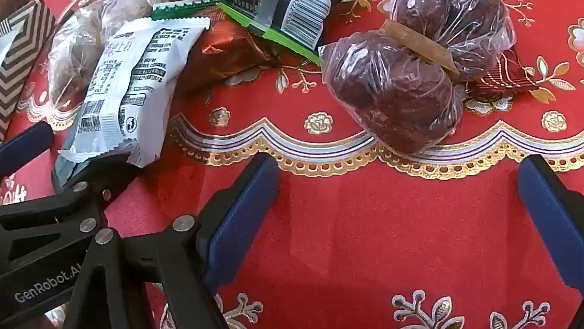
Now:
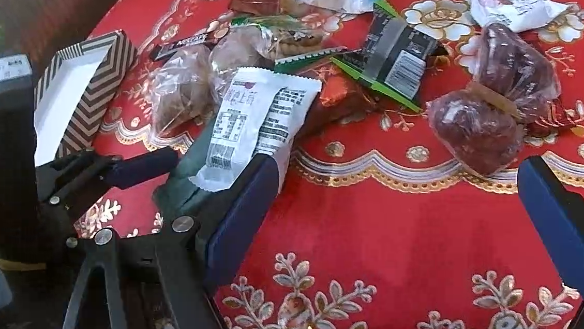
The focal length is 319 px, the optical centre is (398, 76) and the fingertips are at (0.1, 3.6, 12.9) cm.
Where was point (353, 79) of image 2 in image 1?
[242, 27]
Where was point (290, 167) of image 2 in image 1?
[169, 138]
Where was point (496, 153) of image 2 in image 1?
[421, 122]
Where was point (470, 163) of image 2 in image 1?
[385, 136]
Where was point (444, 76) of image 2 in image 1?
[360, 22]
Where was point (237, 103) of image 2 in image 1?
[114, 53]
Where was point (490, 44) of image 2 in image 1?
out of view
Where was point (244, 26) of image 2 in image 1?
out of view
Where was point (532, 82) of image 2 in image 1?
[473, 21]
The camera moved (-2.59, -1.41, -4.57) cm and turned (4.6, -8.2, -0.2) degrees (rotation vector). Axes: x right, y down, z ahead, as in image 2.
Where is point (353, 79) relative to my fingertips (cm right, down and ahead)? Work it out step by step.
Same point in image 1: (242, 27)
Lens distortion: too large to triangulate
Estimated depth ≈ 19.1 cm
Right of the camera = (x - centre x) * depth / focal length = (353 - 398) * 19.1 / 319 = -2.7 cm
Down from the camera = (y - centre y) * depth / focal length = (79 - 76) * 19.1 / 319 = 0.2 cm
From the fingertips = (right, down, depth) - fingertips = (-2.7, 0.2, 19.1) - (0.1, 3.6, 12.9) = (-2.8, -3.4, 6.2) cm
Is that point where the fingertips would close? no
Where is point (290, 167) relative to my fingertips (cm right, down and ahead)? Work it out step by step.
Same point in image 1: (169, 138)
Lens distortion: too large to triangulate
Estimated depth ≈ 17.8 cm
Right of the camera ≈ -6.4 cm
Down from the camera ≈ 5.4 cm
From the fingertips = (right, down, depth) - fingertips = (-6.4, 5.4, 17.8) - (0.1, 3.6, 12.9) = (-6.5, 1.8, 4.9) cm
Is that point where the fingertips would close? no
